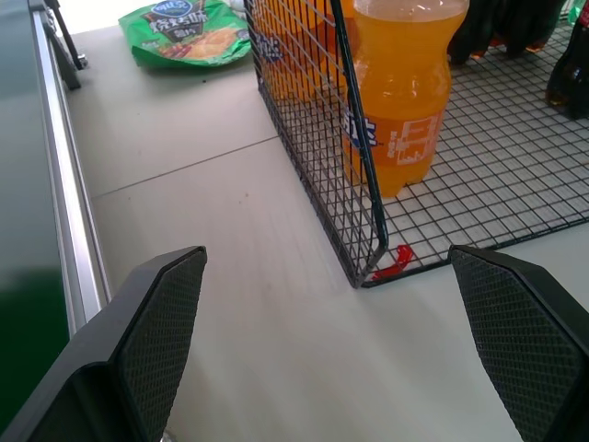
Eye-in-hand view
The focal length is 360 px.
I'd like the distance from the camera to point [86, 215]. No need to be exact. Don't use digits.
one hundred eighty-one millimetres
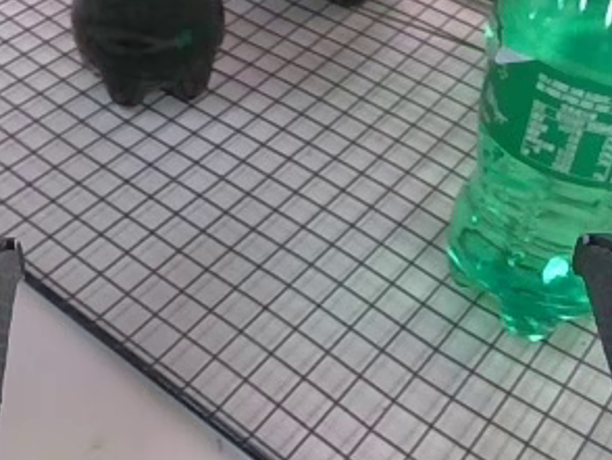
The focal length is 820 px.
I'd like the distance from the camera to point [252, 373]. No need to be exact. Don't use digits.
two hundred sixty-two millimetres
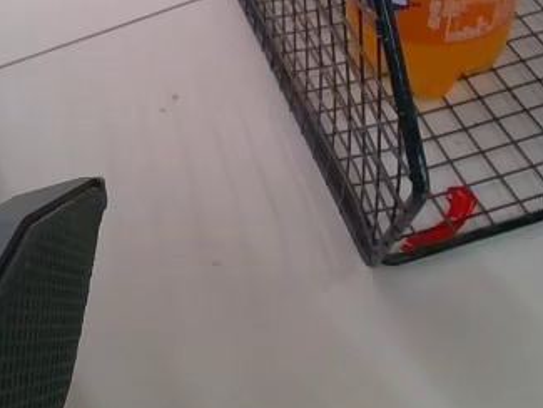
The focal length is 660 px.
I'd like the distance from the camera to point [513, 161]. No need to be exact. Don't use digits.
two hundred forty-one millimetres
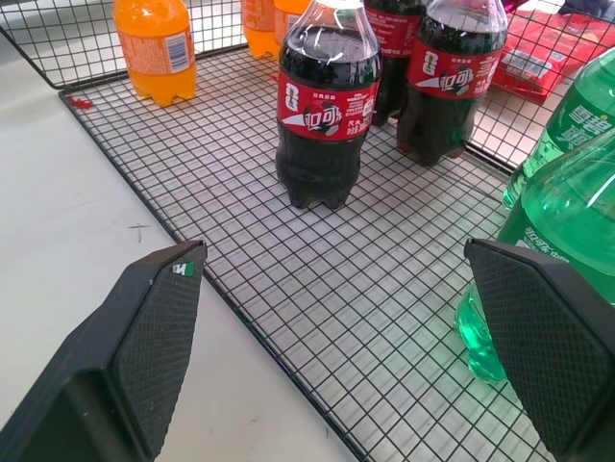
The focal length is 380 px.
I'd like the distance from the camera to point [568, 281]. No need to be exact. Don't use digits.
seventy-one millimetres
